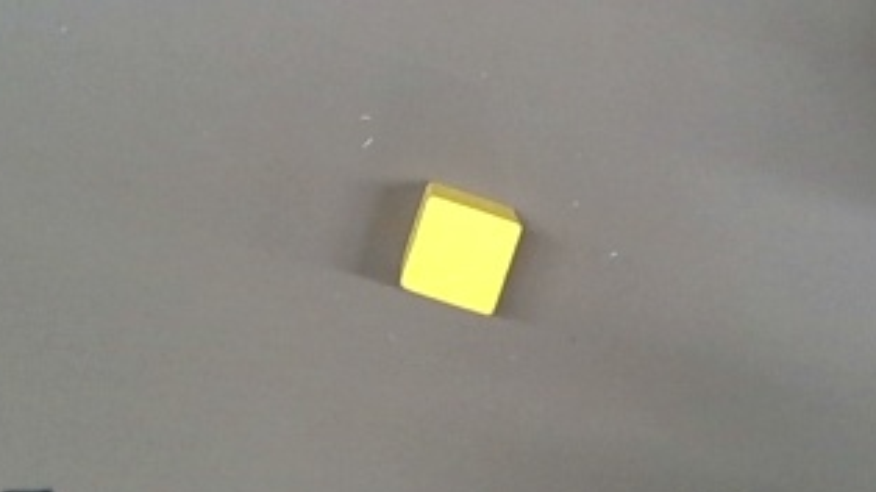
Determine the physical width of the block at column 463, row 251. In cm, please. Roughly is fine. It's about 6 cm across.
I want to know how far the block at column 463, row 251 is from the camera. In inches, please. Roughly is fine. Its depth is about 21 in.
